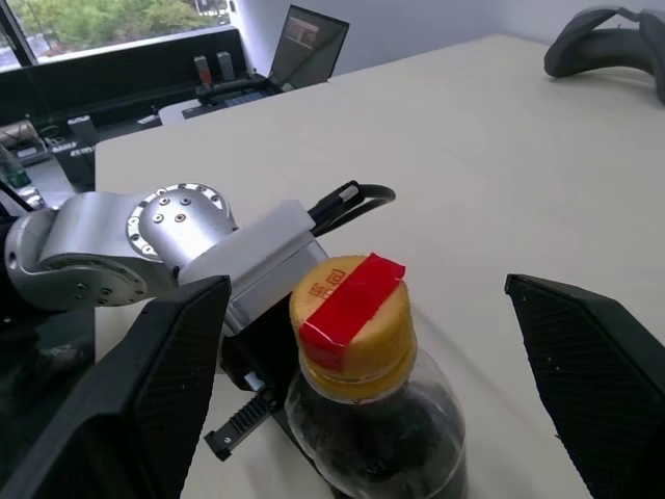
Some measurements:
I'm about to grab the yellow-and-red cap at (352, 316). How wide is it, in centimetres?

2.8 centimetres

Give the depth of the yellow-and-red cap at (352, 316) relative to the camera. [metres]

0.098 metres

